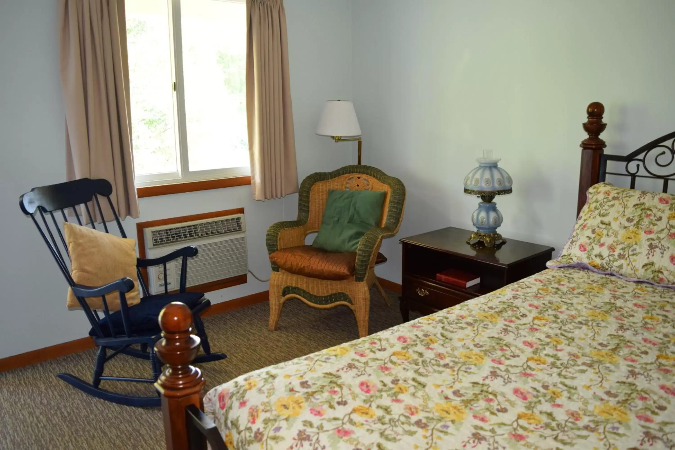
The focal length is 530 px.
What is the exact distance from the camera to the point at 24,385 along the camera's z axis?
272cm

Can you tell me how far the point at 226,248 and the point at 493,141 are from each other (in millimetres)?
1862

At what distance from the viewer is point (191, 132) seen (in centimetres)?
347

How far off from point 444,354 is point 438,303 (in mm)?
1444

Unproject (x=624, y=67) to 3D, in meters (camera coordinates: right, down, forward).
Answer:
(1.41, -0.77, 2.62)

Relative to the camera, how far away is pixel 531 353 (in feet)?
5.29

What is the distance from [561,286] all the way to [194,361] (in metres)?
1.85

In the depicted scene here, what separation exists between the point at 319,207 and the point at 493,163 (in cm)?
123

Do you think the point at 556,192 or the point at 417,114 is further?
the point at 417,114

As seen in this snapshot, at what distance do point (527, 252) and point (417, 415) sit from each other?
5.87ft

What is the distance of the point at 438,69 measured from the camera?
349 cm

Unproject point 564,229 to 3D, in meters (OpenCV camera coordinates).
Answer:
(1.26, 0.02, 2.97)

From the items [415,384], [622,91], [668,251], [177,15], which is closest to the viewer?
[415,384]

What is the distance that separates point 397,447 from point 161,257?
2.10 metres

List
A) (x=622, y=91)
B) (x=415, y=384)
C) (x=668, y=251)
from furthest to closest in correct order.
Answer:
(x=622, y=91), (x=668, y=251), (x=415, y=384)

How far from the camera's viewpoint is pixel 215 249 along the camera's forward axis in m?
3.55

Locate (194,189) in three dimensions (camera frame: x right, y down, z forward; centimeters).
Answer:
(-92, -23, 343)

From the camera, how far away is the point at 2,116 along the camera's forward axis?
271cm

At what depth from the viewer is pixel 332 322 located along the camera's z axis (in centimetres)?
346

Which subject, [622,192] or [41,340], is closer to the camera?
[622,192]

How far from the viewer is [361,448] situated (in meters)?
1.17

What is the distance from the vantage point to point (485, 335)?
174 cm

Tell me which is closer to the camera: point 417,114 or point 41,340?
point 41,340
